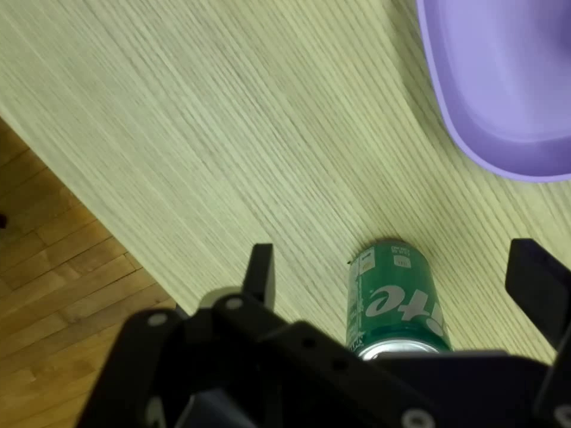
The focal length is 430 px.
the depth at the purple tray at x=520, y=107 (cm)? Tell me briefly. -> 25.0 cm or so.
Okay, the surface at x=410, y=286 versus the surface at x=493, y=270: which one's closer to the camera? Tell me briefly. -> The surface at x=410, y=286 is in front.
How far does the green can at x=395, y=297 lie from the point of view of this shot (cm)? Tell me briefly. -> The camera is 23.4 cm from the green can at x=395, y=297.
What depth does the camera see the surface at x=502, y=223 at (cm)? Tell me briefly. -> Close to 28.4 cm.
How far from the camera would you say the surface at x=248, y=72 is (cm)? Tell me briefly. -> About 26.6 cm from the camera.
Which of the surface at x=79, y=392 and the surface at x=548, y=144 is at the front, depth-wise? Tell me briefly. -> The surface at x=548, y=144, it seems.
